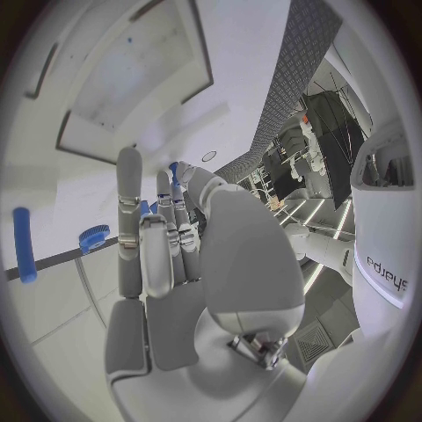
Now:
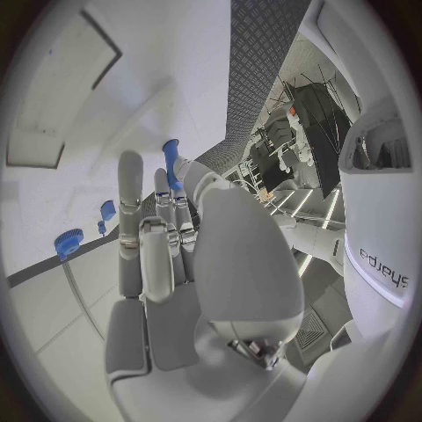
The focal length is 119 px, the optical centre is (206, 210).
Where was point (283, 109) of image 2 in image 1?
[296, 118]
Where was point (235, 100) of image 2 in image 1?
[264, 119]
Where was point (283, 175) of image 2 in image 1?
[295, 184]
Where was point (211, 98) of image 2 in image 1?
[248, 119]
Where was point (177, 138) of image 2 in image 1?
[216, 150]
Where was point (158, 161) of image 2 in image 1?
hidden
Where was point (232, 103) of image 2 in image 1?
[261, 122]
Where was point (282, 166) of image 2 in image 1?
[294, 175]
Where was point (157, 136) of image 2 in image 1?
[200, 148]
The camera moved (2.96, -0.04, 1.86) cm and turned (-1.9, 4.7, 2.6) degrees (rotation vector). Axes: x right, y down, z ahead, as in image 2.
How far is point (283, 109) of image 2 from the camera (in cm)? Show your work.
Same point in image 1: (296, 118)
Lens distortion: too large to triangulate
Depth by eye: about 93.6 cm
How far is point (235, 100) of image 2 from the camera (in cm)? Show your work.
Same point in image 1: (264, 119)
Lens distortion: too large to triangulate
Depth by eye: about 12.4 cm
